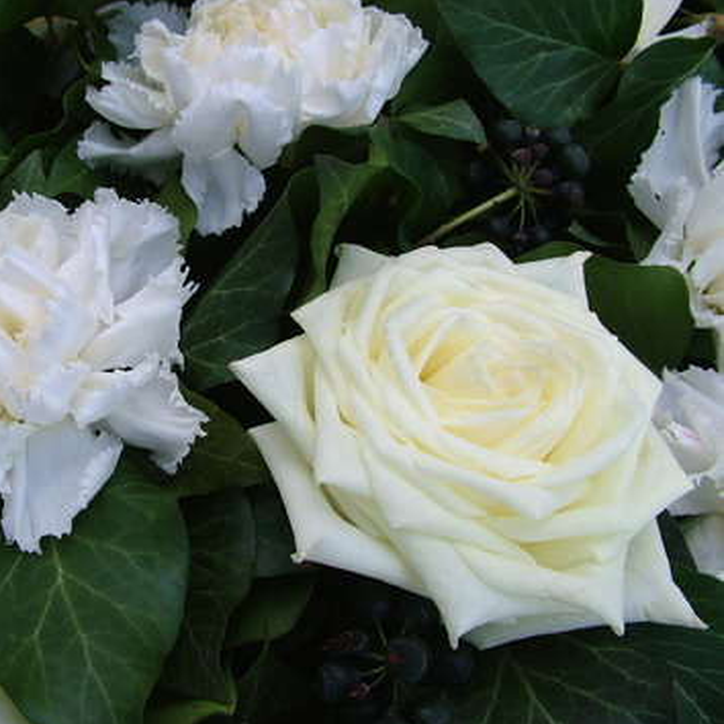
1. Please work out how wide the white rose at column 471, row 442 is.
The physical width of the white rose at column 471, row 442 comes out to 3.5 inches.
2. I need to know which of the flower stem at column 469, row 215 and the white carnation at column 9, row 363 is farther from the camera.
Ranking the flower stem at column 469, row 215 and the white carnation at column 9, row 363 by depth, the farther comes out as the flower stem.
